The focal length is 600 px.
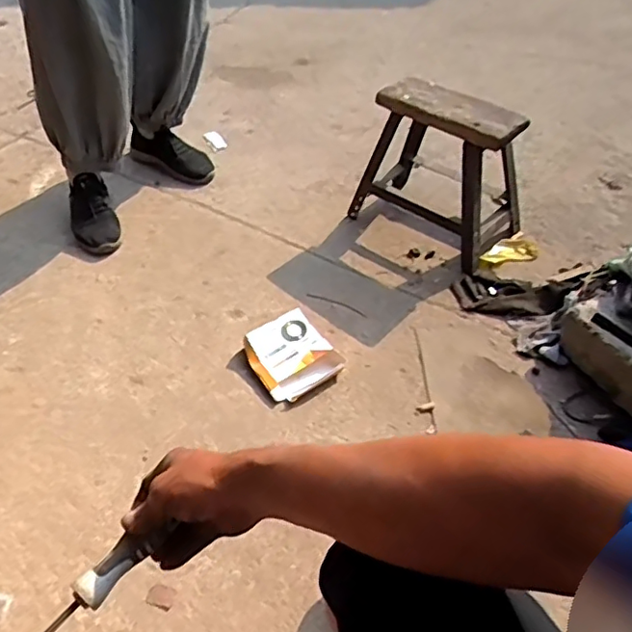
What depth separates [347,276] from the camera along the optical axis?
1131 millimetres

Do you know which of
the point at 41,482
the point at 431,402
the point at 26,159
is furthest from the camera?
the point at 26,159

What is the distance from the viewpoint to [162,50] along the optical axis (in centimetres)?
115.6

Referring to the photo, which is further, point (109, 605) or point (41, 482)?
point (41, 482)

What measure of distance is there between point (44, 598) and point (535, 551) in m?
0.655

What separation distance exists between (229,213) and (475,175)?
512mm

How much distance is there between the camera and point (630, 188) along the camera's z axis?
46.16 inches

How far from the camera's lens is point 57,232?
1.219 meters

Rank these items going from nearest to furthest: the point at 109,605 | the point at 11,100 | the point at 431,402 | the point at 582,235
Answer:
the point at 109,605 < the point at 431,402 < the point at 582,235 < the point at 11,100

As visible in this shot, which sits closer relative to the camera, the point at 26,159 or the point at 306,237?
the point at 306,237

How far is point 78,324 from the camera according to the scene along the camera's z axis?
1.059 meters

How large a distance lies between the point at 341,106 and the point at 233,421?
0.887 m

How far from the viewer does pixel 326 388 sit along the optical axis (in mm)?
969

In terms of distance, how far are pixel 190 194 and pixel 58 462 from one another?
2.151 feet

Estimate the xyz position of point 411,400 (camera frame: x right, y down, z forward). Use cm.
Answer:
(15.1, 13.3, 95.2)

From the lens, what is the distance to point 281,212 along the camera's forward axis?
1.252 metres

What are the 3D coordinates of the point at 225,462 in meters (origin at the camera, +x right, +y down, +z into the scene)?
(-0.072, 0.117, 0.482)

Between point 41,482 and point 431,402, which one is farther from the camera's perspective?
point 431,402

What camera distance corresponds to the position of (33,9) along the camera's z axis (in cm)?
96.5

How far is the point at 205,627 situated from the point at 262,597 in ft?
0.242

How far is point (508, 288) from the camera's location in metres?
1.098

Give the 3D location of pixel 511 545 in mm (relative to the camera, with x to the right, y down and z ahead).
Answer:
(109, 129, 339)

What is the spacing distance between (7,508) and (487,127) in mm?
896
